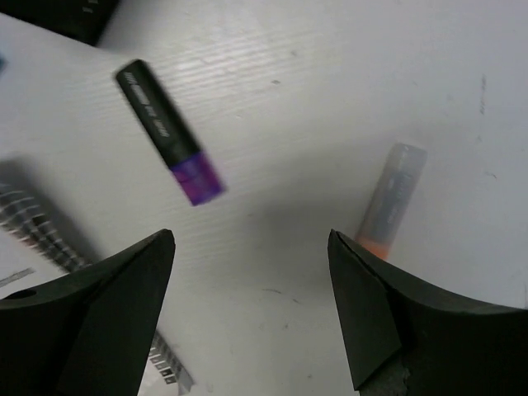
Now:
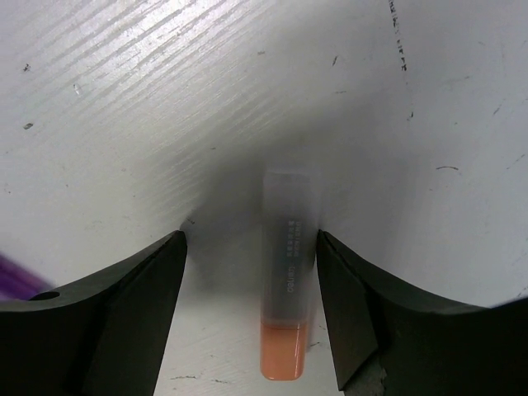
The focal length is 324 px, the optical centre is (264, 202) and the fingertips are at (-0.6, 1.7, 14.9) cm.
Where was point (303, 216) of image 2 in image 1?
[413, 175]
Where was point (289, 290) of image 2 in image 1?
[389, 222]
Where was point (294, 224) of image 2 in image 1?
[406, 178]
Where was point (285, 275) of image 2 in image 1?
[389, 210]
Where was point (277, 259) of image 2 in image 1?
[389, 198]
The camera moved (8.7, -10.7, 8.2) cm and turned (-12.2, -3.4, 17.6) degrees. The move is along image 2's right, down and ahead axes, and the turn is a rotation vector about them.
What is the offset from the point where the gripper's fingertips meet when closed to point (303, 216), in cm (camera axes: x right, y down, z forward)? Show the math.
In image 1: (413, 175)
Lens distortion: small
Corrected for the turn = (413, 175) rotated by (12.2, 3.4, -17.6) degrees = (419, 50)
Parallax in y = 50 - 216 = -166 px
Pixels from centre = 50 - 202 = -152 px
Depth = (focal length · move down - pixels from centre · move ahead) / parallax = (324 · (-10.7) - (-152) · 8.2) / (-166) = (-3466.8 - (-1246.4)) / (-166) = -2220.4 / (-166) = 13.4 cm
Right of the camera = (x - centre x) · depth / focal length = (303 - 264) · 13.4 / 324 = 1.6 cm
Down from the camera = (y - centre y) · depth / focal length = (216 - 202) · 13.4 / 324 = 0.6 cm
Offset = (right, down, depth) - fingertips = (1.6, 0.6, 13.4) - (-0.6, 1.7, 14.9) = (2.2, -1.1, -1.5) cm
Would the fingertips close on that exact spot? no
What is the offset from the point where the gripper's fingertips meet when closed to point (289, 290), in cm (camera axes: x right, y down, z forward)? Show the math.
In image 1: (389, 222)
Lens distortion: small
Corrected for the turn = (389, 222) rotated by (12.2, 3.4, -17.6) degrees = (404, 109)
Parallax in y = 109 - 290 = -181 px
Pixels from centre = 109 - 202 = -93 px
Depth = (focal length · move down - pixels from centre · move ahead) / parallax = (324 · (-10.7) - (-93) · 8.2) / (-181) = (-3466.8 - (-762.6)) / (-181) = -2704.2 / (-181) = 14.9 cm
Right of the camera = (x - centre x) · depth / focal length = (289 - 264) · 14.9 / 324 = 1.1 cm
Down from the camera = (y - centre y) · depth / focal length = (290 - 202) · 14.9 / 324 = 4.0 cm
Offset = (right, down, depth) - fingertips = (1.1, 4.0, 14.9) - (-0.6, 1.7, 14.9) = (1.7, 2.3, 0.0) cm
Would the fingertips close on that exact spot? maybe
